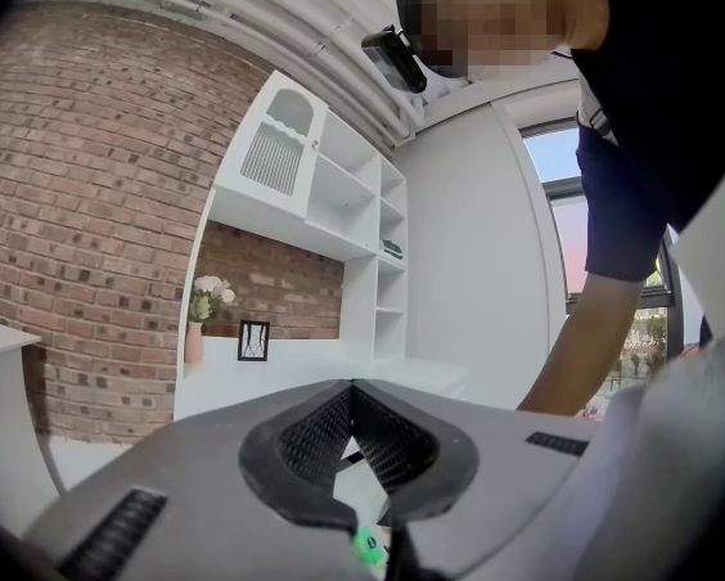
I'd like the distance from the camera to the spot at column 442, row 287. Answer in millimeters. 1324 millimeters
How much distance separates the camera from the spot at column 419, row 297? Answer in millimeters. 1425 millimeters
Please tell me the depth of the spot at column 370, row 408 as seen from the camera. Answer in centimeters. 9.0 centimeters
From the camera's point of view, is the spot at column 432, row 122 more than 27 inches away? Yes
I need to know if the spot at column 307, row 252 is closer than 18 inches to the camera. No
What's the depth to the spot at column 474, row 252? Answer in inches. 47.6 inches
